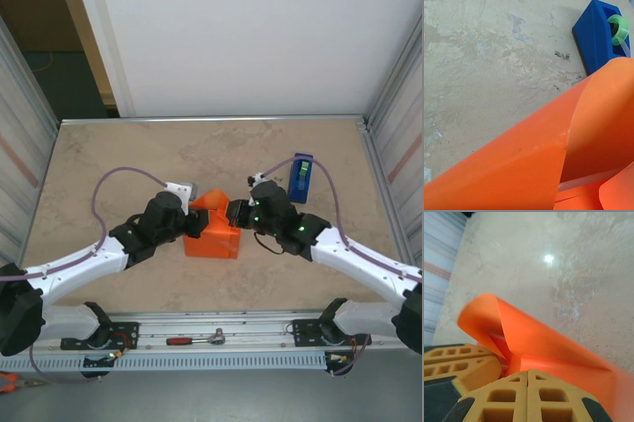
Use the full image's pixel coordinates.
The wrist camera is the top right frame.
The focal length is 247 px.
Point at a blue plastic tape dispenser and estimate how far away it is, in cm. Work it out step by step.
Position in the image: (602, 28)
Opposite edges: (576, 42), (628, 24)
Span in pixels = √((628 − 576)² + (42 − 24)²) = 55 px
True span ≈ 9.1 cm
Depth = focal length × true span / span in pixels = 247 × 9.1 / 55 = 40.9 cm
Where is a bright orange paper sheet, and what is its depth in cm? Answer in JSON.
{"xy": [491, 179], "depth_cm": 8.4}
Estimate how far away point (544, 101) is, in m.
0.342
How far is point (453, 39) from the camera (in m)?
0.317
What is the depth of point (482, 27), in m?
0.350
